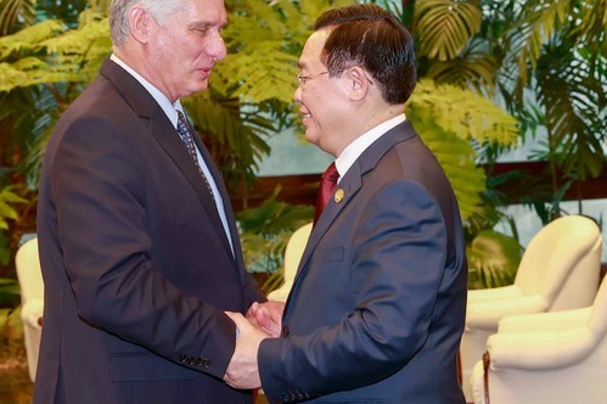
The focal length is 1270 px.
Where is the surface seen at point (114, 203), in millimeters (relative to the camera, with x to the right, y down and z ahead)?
(-378, 4, 2541)

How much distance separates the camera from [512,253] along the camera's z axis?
8549 millimetres

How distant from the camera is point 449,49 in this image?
30.9 feet

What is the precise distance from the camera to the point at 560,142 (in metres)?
9.89

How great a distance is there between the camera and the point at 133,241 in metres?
2.53

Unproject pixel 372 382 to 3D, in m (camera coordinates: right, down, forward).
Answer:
(0.13, 0.35, 2.46)

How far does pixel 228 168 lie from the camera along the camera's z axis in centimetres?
958

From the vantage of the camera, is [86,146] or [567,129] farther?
[567,129]

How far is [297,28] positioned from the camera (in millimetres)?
8916

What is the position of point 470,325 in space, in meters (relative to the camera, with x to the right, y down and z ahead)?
(0.90, 0.67, 6.90)

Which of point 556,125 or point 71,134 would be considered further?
point 556,125

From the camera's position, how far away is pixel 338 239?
8.20 ft

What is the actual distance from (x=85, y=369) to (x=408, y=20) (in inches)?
303

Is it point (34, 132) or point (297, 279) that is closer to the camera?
point (297, 279)

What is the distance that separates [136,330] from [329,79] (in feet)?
2.07

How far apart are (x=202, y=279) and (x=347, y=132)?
45cm

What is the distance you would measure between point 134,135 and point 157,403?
22.2 inches

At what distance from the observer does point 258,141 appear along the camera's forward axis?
9.25 m

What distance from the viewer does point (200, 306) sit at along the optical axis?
2604 millimetres

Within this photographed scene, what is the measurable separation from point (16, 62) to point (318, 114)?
6.73 m

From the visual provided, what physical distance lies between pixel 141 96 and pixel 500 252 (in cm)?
606
